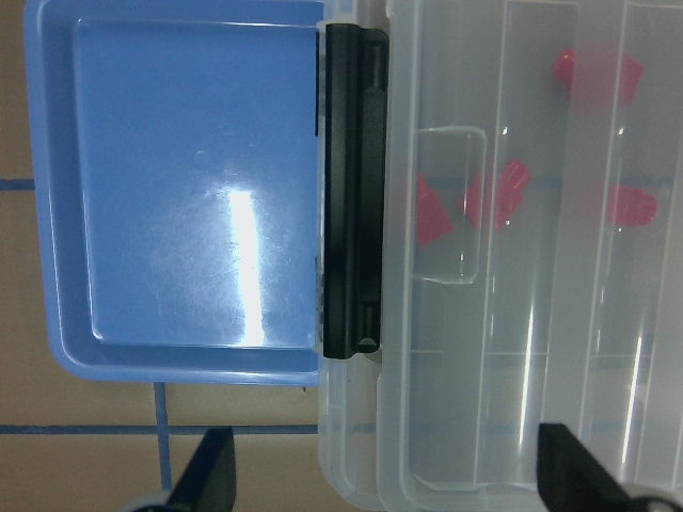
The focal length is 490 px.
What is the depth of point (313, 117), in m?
0.422
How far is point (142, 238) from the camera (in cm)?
44.1
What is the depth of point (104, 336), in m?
0.458
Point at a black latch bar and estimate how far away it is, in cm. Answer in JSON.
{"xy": [353, 193], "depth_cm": 26.7}
